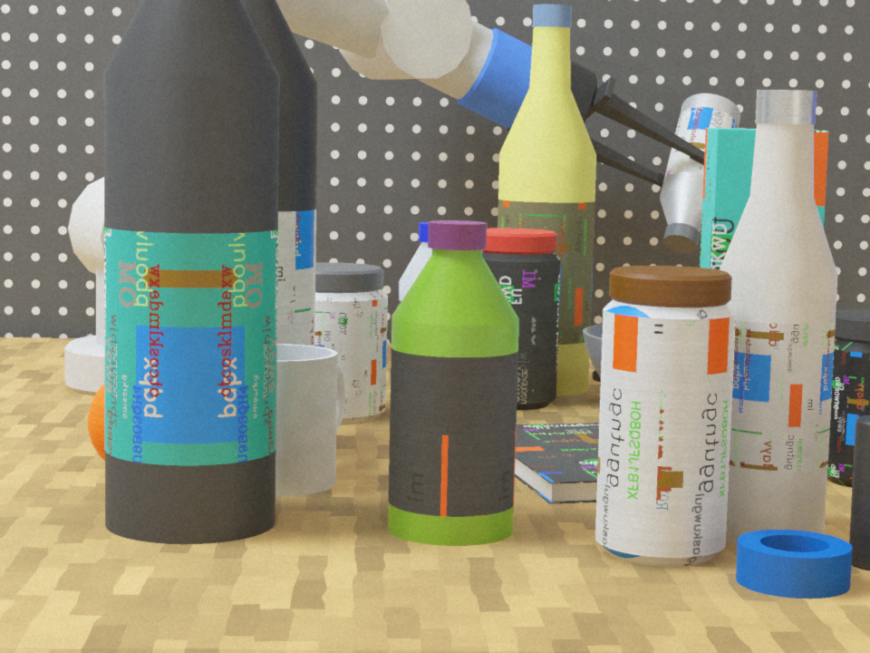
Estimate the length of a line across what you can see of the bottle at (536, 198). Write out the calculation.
True size: about 7.5 cm
Edges: (498, 198), (594, 200)
Size in the image = sqrt((594 - 498)^2 + (200 - 198)^2) = 96 px
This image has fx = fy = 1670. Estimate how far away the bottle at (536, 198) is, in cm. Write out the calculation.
Depth = focal length * true size / size in the image = 1670 * 7.5 / 96 = 130.5 cm
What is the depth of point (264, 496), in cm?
85.6
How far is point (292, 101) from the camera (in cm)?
100.0
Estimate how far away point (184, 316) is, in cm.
81.8
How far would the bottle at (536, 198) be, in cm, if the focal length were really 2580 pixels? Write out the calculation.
Depth = focal length * true size / size in the image = 2580 * 7.5 / 96 = 201.6 cm
